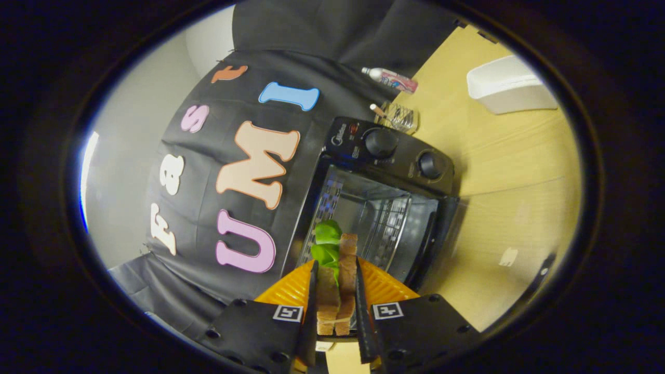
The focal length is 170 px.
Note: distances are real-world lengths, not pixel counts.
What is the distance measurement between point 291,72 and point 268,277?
48.14 inches

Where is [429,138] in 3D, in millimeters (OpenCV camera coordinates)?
(218, -149, 336)

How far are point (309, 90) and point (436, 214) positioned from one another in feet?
2.82

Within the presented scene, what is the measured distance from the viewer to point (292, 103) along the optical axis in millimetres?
693

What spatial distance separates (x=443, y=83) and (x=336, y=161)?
42.1 cm

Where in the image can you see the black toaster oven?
(374, 207)

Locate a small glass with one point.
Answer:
(403, 117)

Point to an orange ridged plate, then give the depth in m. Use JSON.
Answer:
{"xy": [385, 291], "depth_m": 0.084}

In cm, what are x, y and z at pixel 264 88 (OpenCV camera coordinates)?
(-39.0, -65.7, 69.2)

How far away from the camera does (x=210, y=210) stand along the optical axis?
2.053ft

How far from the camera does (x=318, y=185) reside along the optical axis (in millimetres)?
166

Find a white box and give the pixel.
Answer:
(507, 86)

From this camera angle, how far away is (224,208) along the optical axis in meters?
0.63

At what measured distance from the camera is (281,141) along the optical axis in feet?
2.20

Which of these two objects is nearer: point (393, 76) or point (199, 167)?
point (393, 76)

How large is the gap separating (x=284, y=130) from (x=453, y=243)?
744 millimetres

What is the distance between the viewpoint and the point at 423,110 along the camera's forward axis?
1.269ft

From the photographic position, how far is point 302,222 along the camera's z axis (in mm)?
160

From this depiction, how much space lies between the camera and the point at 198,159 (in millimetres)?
638

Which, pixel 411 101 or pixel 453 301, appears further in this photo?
pixel 411 101

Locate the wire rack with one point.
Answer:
(386, 224)

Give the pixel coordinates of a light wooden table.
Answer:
(508,198)

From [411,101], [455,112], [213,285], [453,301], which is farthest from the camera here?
[213,285]
